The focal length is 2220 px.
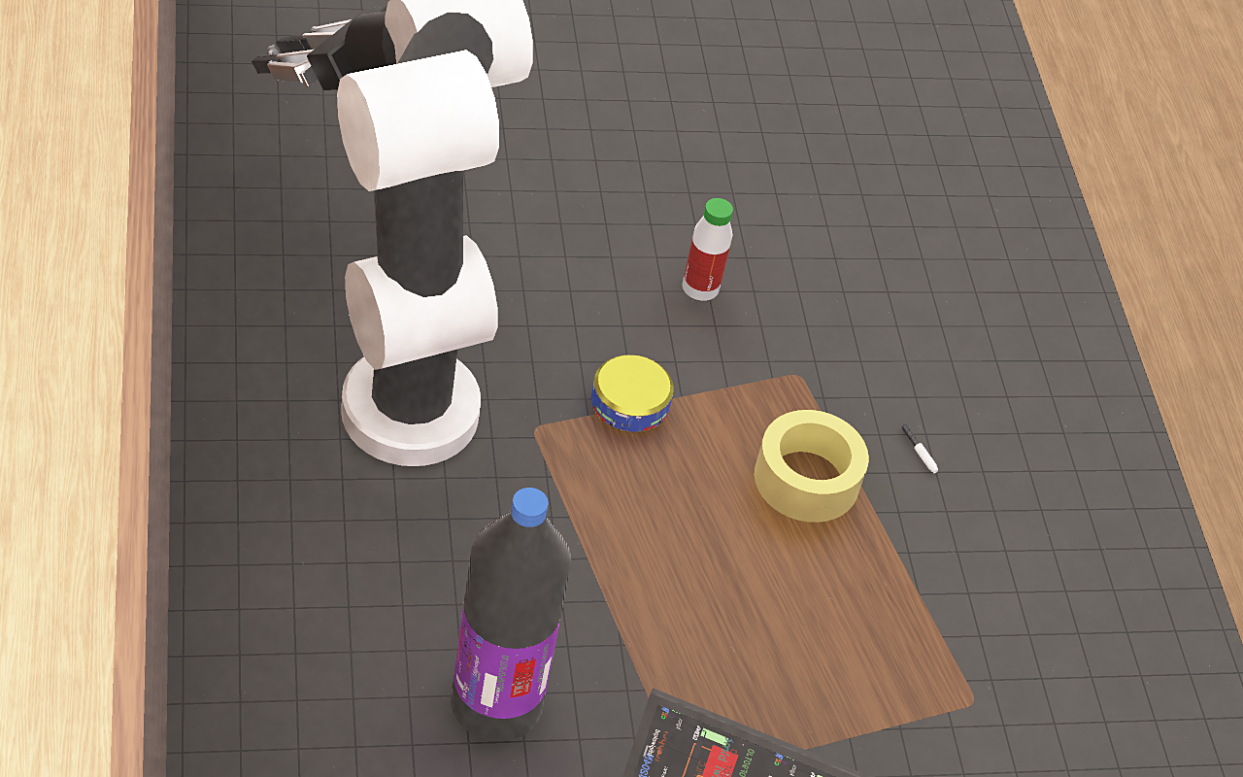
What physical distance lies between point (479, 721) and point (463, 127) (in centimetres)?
54.8

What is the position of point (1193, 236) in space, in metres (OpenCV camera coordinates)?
(1.023, -0.272, 3.974)

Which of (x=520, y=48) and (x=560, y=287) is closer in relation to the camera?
(x=520, y=48)

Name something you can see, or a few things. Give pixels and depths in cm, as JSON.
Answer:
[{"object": "plug", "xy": [921, 450], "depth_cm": 237.9}]

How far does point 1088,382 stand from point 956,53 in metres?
0.55

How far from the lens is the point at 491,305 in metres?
2.17

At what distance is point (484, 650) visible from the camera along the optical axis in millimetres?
1981

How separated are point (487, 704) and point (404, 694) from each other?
0.10 metres

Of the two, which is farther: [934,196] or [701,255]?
[934,196]

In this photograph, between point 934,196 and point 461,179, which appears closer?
point 461,179

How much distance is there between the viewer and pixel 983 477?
2.38 metres

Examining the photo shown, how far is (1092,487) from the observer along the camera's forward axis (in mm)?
2389

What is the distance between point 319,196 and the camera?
2.52 meters

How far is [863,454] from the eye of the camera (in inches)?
91.04

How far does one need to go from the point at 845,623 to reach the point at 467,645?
428 mm

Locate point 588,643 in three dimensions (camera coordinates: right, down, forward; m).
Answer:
(-0.032, 0.249, 2.170)

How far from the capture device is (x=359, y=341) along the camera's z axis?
2.21m

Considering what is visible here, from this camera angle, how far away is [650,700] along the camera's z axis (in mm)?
1914
